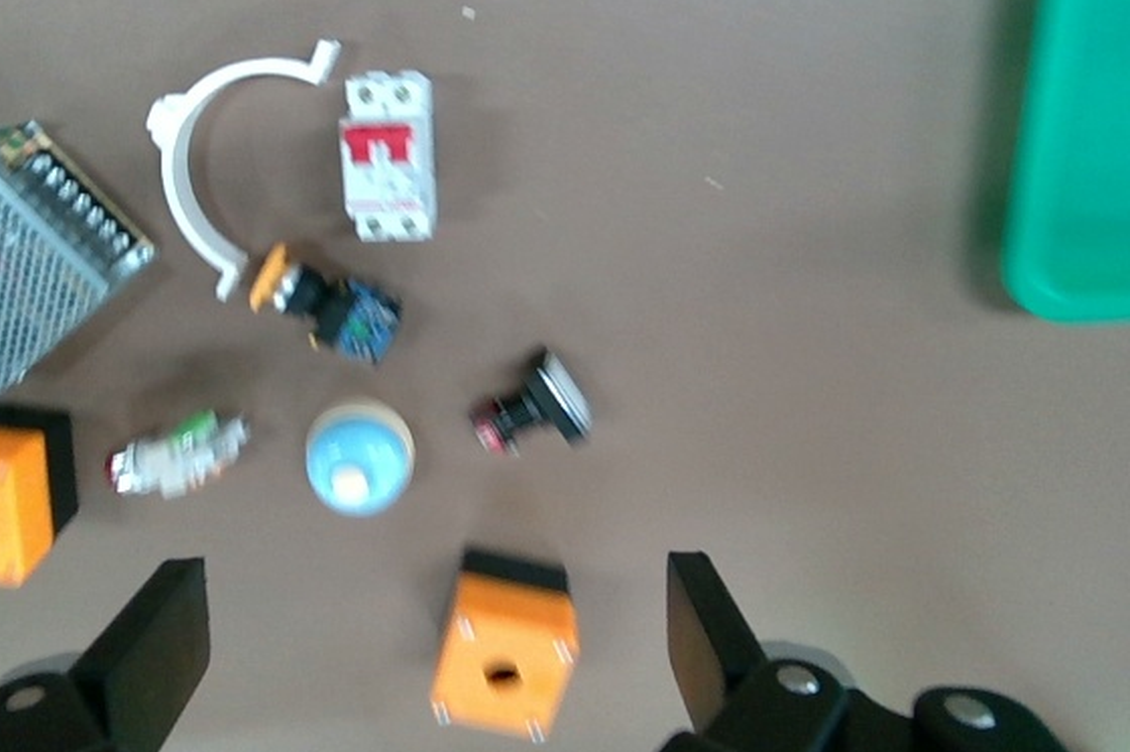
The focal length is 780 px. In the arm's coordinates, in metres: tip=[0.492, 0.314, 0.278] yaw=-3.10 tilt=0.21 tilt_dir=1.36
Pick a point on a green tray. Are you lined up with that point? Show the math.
Green tray: at (1070, 200)
Going straight down, the gripper lands at: (490, 231)
Offset right in the picture ~ 0.316 m
Offset up in the picture ~ 0.016 m
Picture right, in the arm's axes = (cos(yaw), sin(yaw)) = (cos(-3.10), sin(-3.10)) = (-0.999, -0.042)
Picture up, in the arm's axes = (-sin(yaw), cos(yaw)) = (0.042, -0.999)
Move = offset right * picture right + offset up * picture up = 0.316 * (-0.999, -0.042) + 0.016 * (0.042, -0.999) = (-0.315, -0.029) m
New position = tip + move = (0.492, 0.314) + (-0.315, -0.029) = (0.177, 0.285) m
Distance to move = sqrt((-0.315)**2 + (-0.029)**2) = 0.316 m
Lined up (within 0.02 m)? 0.316 >= 0.02, so no
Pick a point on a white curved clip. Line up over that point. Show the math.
White curved clip: at (172, 119)
Going straight down, the gripper lands at: (490, 231)
Offset right in the picture ~ -0.163 m
Offset up in the picture ~ 0.066 m
Picture right, in the arm's axes = (cos(yaw), sin(yaw)) = (cos(-3.10), sin(-3.10)) = (-0.999, -0.042)
Picture up, in the arm's axes = (-sin(yaw), cos(yaw)) = (0.042, -0.999)
Move = offset right * picture right + offset up * picture up = -0.163 * (-0.999, -0.042) + 0.066 * (0.042, -0.999) = (0.166, -0.059) m
New position = tip + move = (0.492, 0.314) + (0.166, -0.059) = (0.658, 0.255) m
Distance to move = sqrt(0.166**2 + (-0.059)**2) = 0.176 m
Lined up to begin with (within 0.02 m)? 0.176 >= 0.02, so no
